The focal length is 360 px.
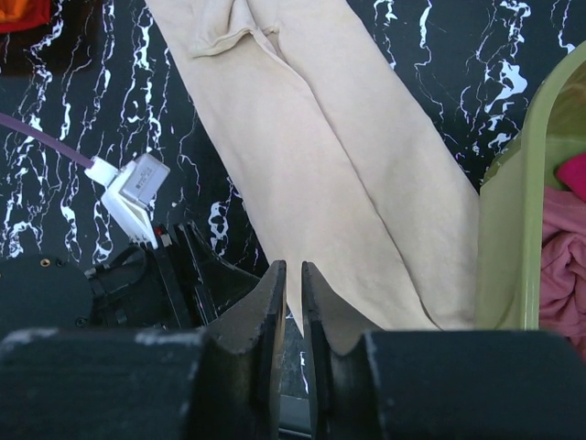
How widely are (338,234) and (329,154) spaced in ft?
0.290

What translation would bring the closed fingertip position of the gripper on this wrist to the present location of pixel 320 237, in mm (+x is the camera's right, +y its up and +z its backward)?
(28, 4, -236)

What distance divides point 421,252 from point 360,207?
77 millimetres

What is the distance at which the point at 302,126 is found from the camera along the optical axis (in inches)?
15.90

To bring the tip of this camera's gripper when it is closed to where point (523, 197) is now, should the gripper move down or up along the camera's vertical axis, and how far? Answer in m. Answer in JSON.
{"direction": "up", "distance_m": 0.034}

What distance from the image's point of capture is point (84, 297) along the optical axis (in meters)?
0.203

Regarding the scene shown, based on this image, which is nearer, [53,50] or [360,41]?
[360,41]

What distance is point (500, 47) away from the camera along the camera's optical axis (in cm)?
37.0

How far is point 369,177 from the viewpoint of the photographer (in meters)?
0.384

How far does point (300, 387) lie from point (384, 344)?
37.6 cm

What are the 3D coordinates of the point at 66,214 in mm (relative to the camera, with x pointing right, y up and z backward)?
(-305, 12, -471)

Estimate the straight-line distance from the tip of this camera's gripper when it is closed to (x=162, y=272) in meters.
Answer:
0.152

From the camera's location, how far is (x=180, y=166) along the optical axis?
17.28 inches

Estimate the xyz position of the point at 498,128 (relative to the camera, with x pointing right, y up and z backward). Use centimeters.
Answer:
(20.5, 9.6, -36.1)

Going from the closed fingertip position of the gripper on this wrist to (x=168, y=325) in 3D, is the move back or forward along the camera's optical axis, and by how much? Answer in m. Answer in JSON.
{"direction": "forward", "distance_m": 0.121}

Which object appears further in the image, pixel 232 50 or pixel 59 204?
pixel 59 204

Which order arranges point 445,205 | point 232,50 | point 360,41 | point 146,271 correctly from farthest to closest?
point 232,50 → point 360,41 → point 445,205 → point 146,271

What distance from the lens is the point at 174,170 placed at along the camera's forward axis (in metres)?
0.440

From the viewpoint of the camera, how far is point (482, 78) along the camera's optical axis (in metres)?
0.370

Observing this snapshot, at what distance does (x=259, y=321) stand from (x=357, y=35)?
1.320ft

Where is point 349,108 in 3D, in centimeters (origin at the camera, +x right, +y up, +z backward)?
(5.8, 12.7, -39.6)

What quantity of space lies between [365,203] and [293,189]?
0.265 feet

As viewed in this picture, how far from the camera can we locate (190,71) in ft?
1.459

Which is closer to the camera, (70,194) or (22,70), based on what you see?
(70,194)

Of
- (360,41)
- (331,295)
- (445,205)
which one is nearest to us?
(331,295)

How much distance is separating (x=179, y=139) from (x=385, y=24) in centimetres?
27.8

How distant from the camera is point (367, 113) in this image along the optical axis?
391 mm
